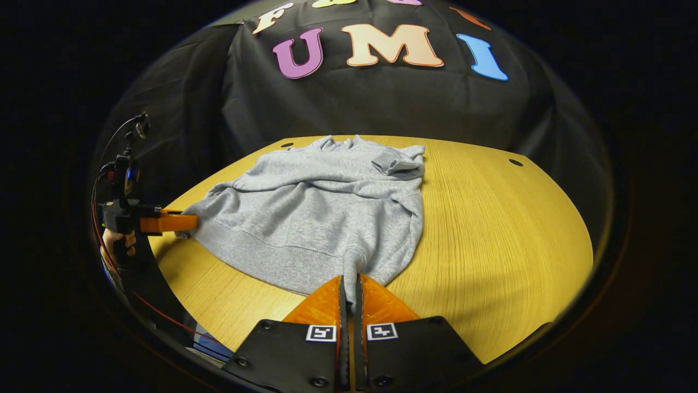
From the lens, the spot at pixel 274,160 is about 37.5 centimeters away.
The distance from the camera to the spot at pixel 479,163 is 38.3 centimeters.
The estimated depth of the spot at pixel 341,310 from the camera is 8.8 centimeters.
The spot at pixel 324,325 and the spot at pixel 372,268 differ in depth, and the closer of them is the spot at pixel 324,325.
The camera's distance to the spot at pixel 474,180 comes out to 31.0 centimeters.
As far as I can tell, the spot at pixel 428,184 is 30.6 centimeters from the camera.
